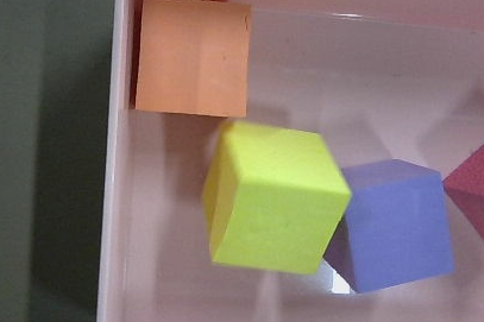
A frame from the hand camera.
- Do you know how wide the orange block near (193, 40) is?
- I'd estimate 0.059 metres.
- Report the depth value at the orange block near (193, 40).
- The depth is 0.304 metres.
